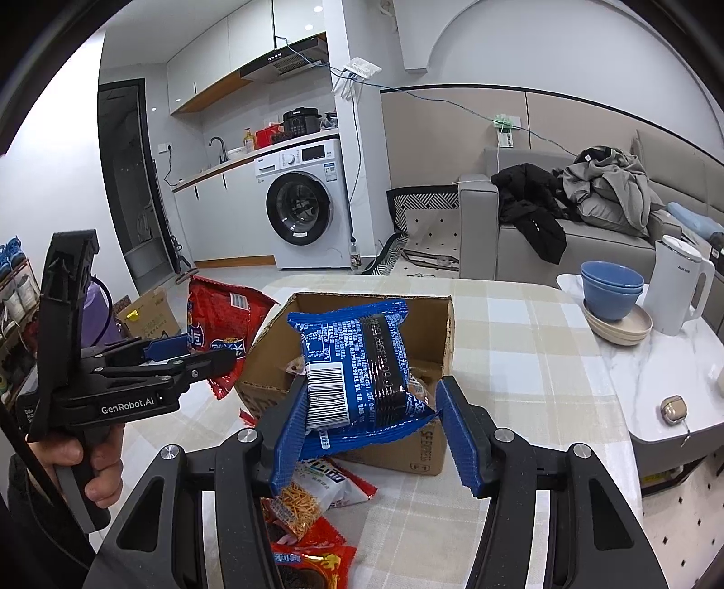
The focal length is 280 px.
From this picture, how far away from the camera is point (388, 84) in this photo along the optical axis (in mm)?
1620

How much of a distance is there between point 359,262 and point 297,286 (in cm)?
139.5

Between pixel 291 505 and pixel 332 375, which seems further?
pixel 291 505

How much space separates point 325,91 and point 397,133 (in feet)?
2.440

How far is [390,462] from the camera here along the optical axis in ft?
0.824

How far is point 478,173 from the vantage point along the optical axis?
1.854 m

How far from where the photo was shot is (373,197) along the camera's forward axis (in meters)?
1.817

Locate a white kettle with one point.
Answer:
(677, 290)

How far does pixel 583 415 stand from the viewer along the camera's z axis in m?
0.272

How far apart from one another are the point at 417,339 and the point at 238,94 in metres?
3.079

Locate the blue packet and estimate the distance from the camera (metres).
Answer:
(358, 367), 0.116 metres

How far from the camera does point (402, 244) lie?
7.326 feet

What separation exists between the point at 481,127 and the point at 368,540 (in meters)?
2.325

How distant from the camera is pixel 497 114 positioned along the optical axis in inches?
60.79

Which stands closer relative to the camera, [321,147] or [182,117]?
[321,147]

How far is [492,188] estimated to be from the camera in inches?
50.38

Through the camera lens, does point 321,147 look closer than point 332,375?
No

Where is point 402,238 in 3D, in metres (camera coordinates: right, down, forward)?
(0.232, -0.644, 2.294)

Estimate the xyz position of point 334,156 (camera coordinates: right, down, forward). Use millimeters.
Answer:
(-264, -1012, 1575)
